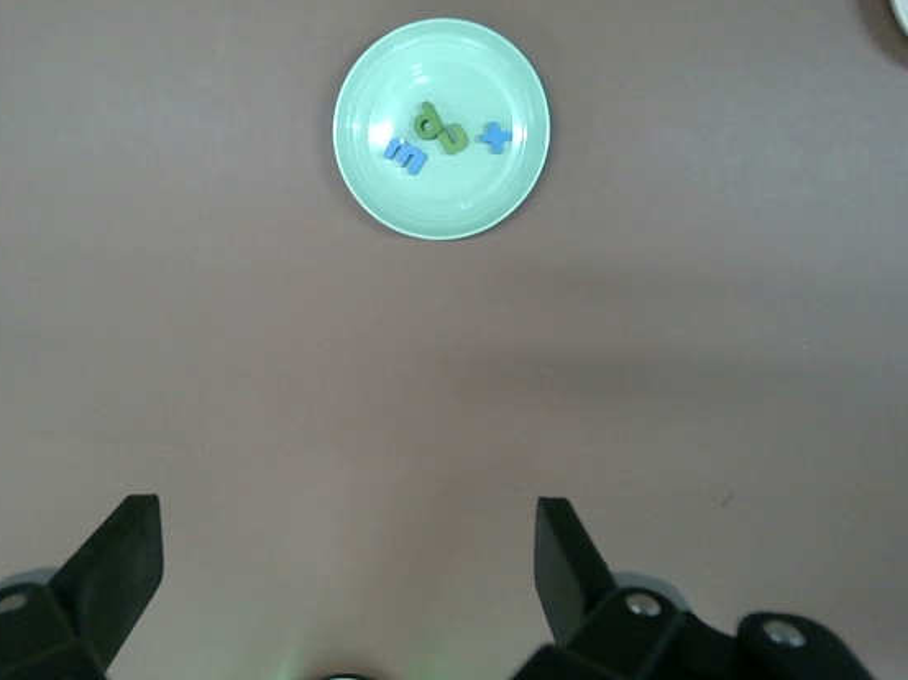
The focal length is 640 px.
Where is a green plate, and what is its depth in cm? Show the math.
Pixel: (454, 64)
Opposite edges: (441, 18), (441, 238)
Span in the image = 238 - 18 = 220 px
Real span ~ 20.0 cm
Distance = focal length * real span / span in the image = 640 * 20.0 / 220 = 58.2 cm
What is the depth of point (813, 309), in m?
0.63
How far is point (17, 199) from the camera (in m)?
0.64
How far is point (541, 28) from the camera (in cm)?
59.5
